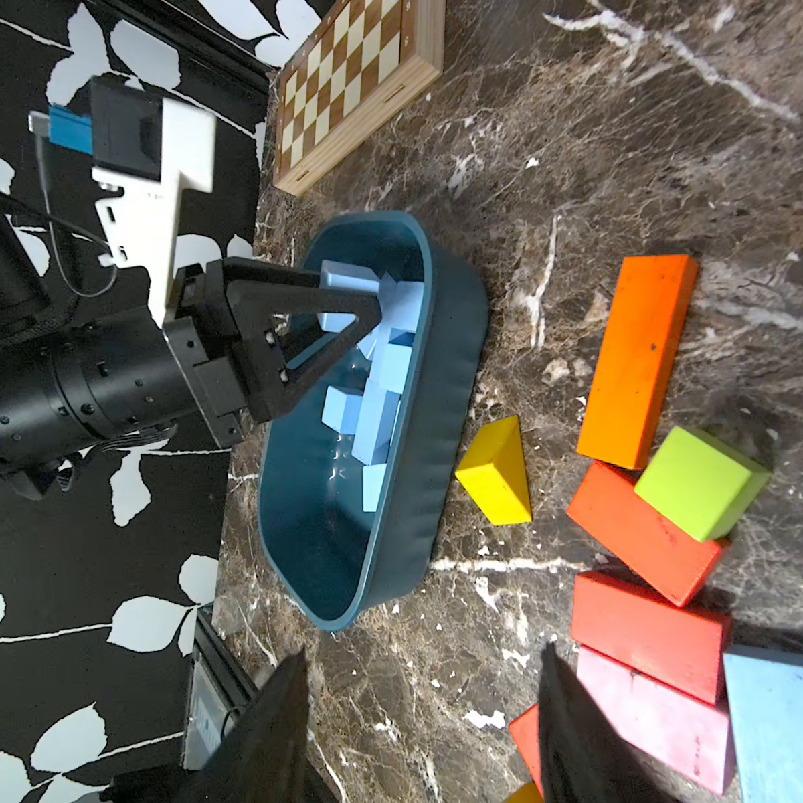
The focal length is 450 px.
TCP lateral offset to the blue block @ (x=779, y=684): 125 mm right
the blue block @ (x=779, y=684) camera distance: 156 mm
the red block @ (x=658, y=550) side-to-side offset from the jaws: 100 mm right
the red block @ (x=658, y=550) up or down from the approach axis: down
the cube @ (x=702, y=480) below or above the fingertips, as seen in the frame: above
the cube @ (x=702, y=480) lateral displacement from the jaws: 104 mm right
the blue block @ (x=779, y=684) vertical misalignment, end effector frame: 60 mm down
